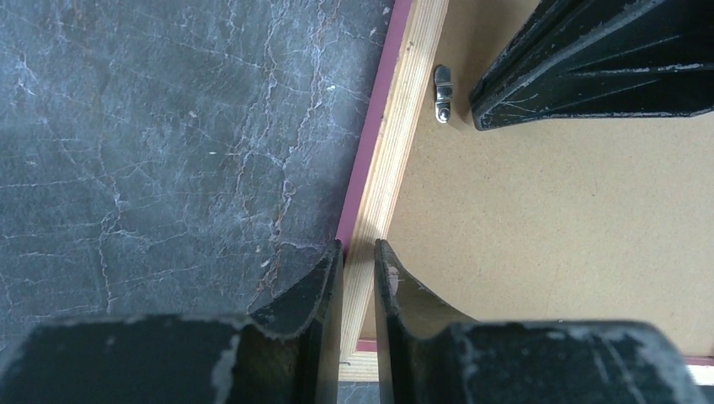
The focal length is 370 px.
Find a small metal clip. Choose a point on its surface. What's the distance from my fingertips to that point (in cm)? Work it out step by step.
Where the fingertips would meet: pixel (358, 248), depth ~ 14.9 cm
Small metal clip: pixel (442, 73), depth ~ 15.5 cm
Forward = object depth - fingertip depth = 15.5 - 14.9 = 0.6 cm
Right of the fingertips ~ 3.6 cm
Down from the fingertips ~ -7.4 cm
Total distance = sqrt(forward**2 + right**2 + down**2) = sqrt(0.6**2 + 3.6**2 + (-7.4)**2) = 8.3 cm
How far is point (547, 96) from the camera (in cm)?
13.7
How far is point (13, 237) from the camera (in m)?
0.126
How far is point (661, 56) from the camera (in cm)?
11.5
